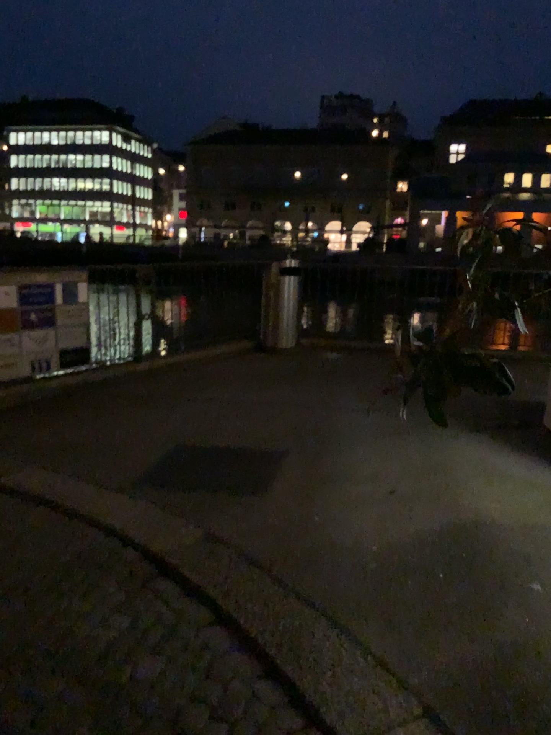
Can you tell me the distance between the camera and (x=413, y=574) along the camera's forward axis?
2.62 m

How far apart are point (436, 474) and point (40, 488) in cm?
238

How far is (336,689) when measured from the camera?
195 cm

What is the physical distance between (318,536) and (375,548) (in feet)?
0.95

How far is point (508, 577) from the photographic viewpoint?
101 inches

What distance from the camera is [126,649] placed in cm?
216

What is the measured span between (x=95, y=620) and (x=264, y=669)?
700mm

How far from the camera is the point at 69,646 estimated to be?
2160mm

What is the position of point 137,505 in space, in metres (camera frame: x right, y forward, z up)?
(-0.75, 3.36, -0.80)

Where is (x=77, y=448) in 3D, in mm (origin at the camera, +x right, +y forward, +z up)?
(-1371, 4250, -616)

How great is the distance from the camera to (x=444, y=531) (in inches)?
119

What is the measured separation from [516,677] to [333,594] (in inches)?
29.4

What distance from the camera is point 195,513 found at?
3.24 metres

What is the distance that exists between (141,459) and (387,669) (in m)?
2.40

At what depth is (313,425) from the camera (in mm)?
4812

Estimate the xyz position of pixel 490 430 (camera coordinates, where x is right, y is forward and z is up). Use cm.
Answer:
(160, 453, -53)

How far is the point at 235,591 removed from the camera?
253 centimetres
